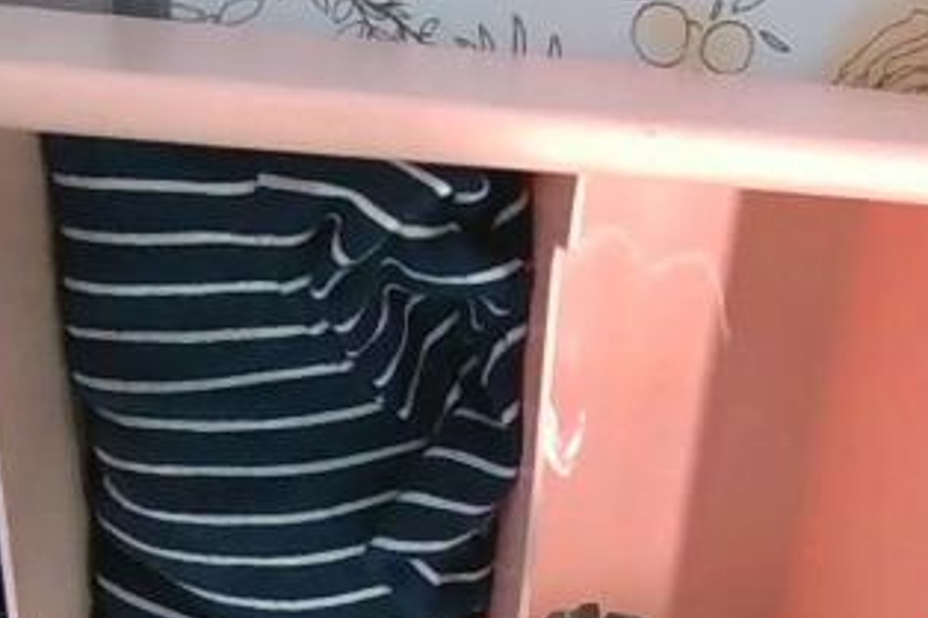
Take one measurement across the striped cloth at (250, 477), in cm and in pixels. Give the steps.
Physical span ≈ 5.7 cm
Edge pixels: (90, 477), (515, 477)
Span in pixels = 515 - 90 = 425 px
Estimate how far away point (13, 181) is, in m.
0.135
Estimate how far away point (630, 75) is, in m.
0.167
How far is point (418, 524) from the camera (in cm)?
16.8
